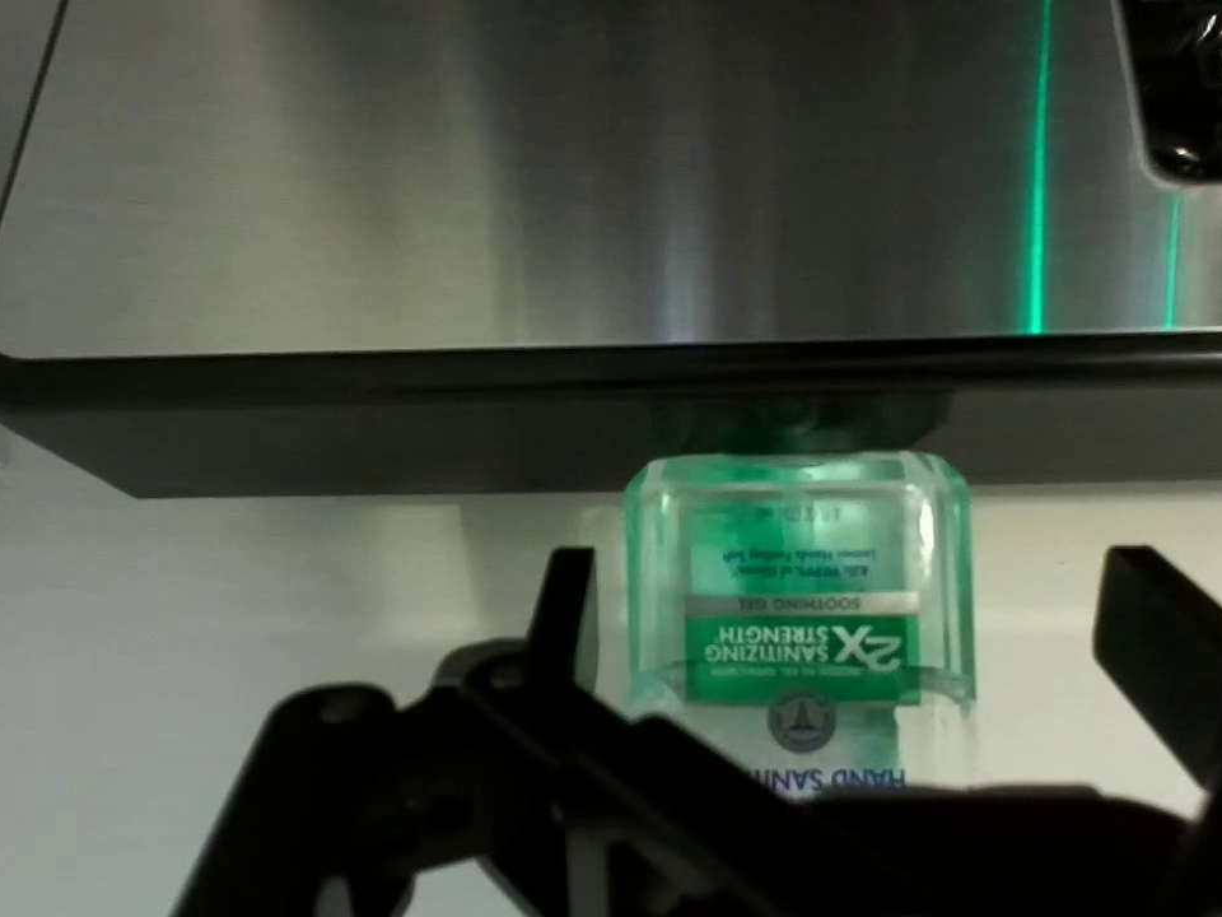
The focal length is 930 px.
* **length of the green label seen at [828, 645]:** 1.8 inches
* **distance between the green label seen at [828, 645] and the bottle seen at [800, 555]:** 0.7 inches
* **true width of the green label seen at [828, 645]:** 0.7 inches
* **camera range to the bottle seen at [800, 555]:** 7.3 inches
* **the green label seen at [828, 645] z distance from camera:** 7.1 inches
